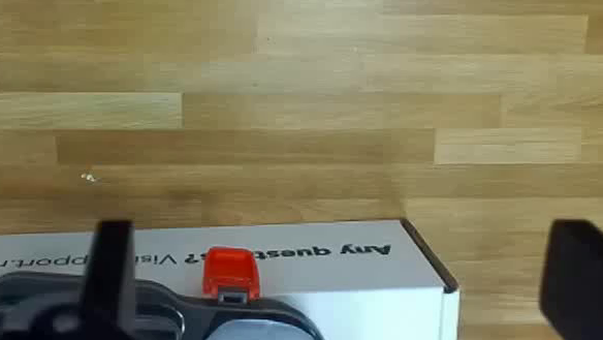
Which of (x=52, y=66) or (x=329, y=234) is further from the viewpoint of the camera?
(x=329, y=234)

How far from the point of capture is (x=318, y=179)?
566mm

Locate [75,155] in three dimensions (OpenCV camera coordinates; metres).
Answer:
(-0.164, -0.010, 0.534)

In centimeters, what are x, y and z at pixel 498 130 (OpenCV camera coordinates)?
(14.1, -2.9, 57.4)

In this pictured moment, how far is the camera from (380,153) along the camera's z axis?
56.7 cm

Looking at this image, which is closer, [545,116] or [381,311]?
[381,311]

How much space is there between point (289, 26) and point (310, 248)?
0.15 metres

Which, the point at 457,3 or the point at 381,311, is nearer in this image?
the point at 381,311

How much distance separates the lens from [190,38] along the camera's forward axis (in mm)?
521

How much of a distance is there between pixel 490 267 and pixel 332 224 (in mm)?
129

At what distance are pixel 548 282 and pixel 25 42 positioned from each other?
42.9 cm

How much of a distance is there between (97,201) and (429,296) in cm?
24.4

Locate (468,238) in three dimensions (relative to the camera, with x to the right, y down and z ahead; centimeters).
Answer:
(12.4, 5.1, 59.7)

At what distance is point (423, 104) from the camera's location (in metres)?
0.56

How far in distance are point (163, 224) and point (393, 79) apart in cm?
19.9

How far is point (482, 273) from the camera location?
0.61m

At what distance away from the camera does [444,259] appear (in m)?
0.60

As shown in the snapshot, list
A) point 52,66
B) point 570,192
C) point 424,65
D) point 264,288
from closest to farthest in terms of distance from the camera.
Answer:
point 264,288 < point 52,66 < point 424,65 < point 570,192

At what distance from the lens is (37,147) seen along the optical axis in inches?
20.81

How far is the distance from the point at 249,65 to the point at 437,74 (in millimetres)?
134

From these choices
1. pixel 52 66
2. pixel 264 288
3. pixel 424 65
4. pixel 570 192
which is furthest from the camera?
pixel 570 192

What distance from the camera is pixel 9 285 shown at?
399 millimetres

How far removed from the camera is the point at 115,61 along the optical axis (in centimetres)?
51.8
